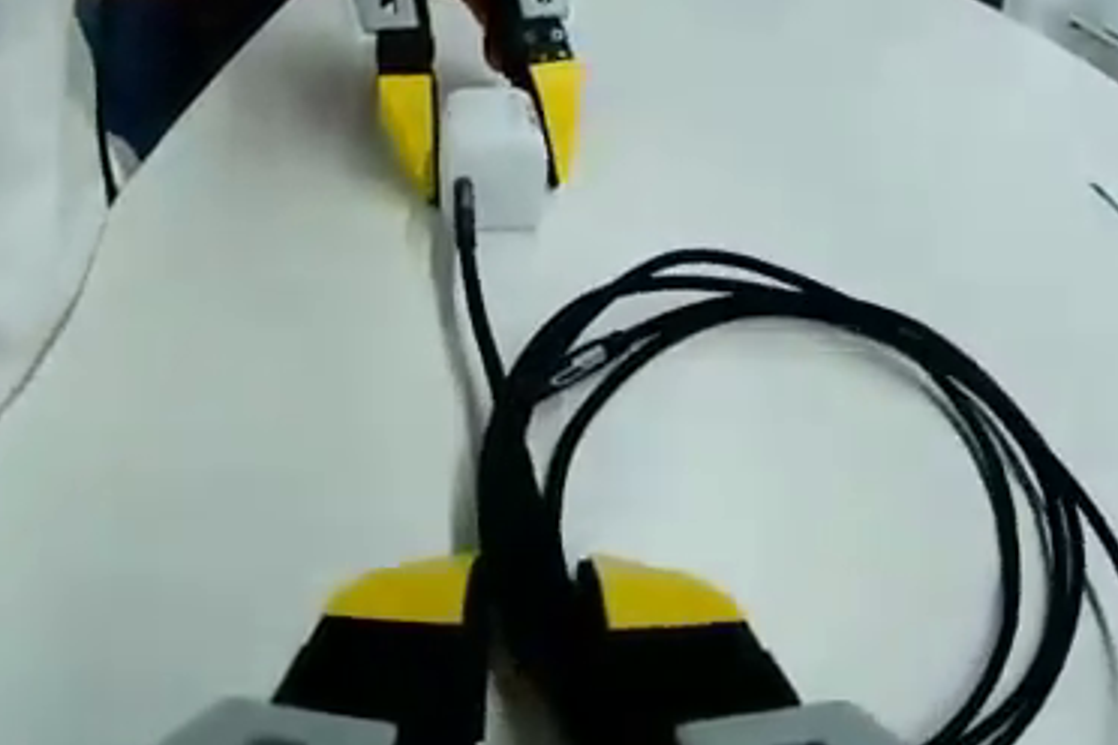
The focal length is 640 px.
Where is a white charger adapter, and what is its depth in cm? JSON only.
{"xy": [491, 145], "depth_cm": 20.4}
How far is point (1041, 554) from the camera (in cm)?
11.8
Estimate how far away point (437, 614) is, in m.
0.086
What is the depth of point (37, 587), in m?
0.104
